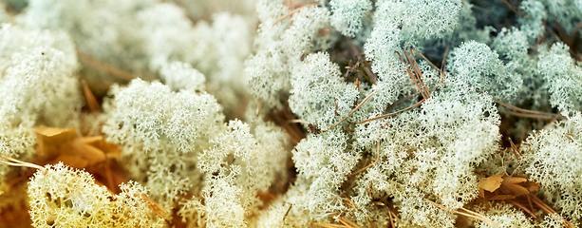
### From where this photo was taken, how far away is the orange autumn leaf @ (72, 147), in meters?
It's about 0.204 m away.

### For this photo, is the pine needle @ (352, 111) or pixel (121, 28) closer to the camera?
I'd say the pine needle @ (352, 111).

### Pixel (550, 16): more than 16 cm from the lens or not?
yes

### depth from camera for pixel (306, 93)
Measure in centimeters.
It's roughly 18.4 cm from the lens.

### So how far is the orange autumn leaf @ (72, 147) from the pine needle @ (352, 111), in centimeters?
Roughly 15.6 cm in a straight line.

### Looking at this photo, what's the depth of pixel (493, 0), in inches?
It's 8.6 in away.

